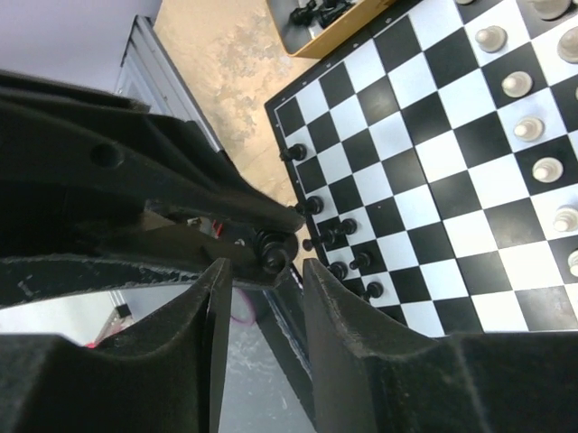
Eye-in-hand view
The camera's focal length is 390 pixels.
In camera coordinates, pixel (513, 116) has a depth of 10.5 in.
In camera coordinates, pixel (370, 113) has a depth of 13.3 in.
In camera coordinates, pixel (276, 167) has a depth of 17.8 in.
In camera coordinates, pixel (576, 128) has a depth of 9.7 in.
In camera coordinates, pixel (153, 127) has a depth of 6.3 in.
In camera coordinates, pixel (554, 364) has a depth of 1.3 in.
